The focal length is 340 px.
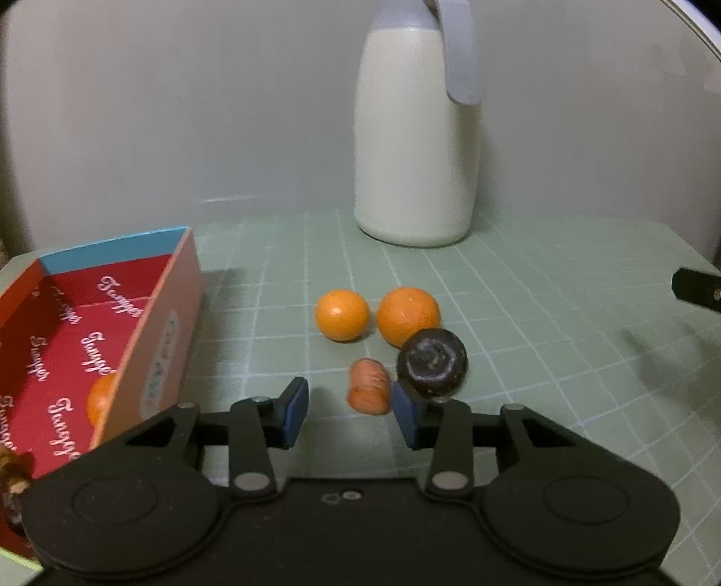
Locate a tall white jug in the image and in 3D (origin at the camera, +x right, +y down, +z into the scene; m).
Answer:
[413, 136], at (0.050, -0.145, 0.258)

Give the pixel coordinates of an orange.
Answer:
[102,399]

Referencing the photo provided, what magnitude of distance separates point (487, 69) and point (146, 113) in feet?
1.537

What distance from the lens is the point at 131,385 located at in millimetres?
112

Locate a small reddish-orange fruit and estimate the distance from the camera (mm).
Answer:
[368, 386], 160 mm

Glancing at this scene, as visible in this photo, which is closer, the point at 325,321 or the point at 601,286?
the point at 325,321

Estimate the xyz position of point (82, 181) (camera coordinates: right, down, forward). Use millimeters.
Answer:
(-421, -193, 364)

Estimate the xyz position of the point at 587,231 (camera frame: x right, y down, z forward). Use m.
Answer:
(0.333, -0.107, 0.389)

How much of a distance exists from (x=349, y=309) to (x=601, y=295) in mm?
245

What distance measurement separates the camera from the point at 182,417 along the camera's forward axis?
0.280 ft

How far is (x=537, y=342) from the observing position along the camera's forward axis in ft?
0.684

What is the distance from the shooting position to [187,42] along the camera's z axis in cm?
29.0

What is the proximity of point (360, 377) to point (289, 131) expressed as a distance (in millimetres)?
350

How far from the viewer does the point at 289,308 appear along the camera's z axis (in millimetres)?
242

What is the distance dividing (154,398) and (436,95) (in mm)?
289

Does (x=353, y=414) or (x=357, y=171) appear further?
(x=357, y=171)

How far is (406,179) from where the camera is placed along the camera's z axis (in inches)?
11.11

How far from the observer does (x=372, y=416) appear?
0.165m

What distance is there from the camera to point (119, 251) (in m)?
0.220

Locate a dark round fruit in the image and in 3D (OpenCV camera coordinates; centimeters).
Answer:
(432, 365), at (4.0, 3.0, 16.6)

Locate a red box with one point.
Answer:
(166, 333)

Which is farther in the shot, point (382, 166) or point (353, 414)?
point (382, 166)
